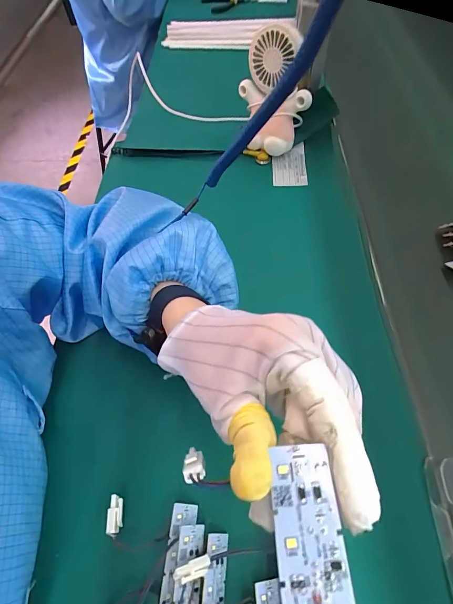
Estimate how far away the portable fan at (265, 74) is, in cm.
44.6
